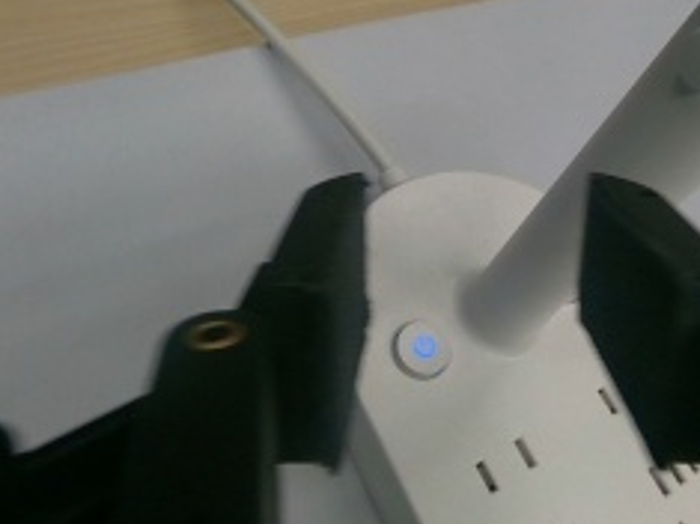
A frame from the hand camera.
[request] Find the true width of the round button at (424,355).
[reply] 1.5 centimeters
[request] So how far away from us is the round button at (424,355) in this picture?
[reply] 17.3 centimeters
